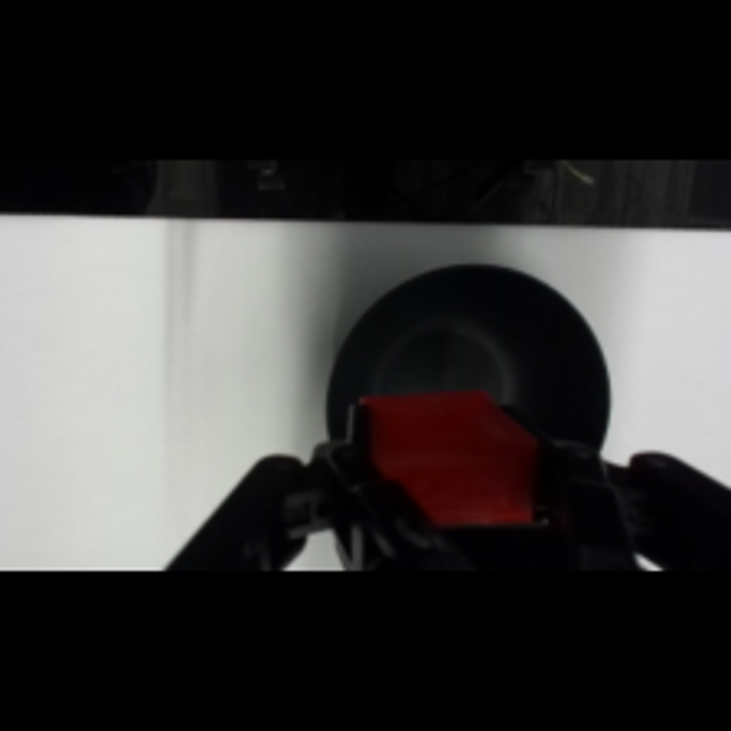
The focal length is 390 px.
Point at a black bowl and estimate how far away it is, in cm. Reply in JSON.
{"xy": [504, 334], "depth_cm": 28.4}
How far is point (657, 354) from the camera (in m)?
0.30
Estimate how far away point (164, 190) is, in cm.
99.6
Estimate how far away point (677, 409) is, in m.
0.31
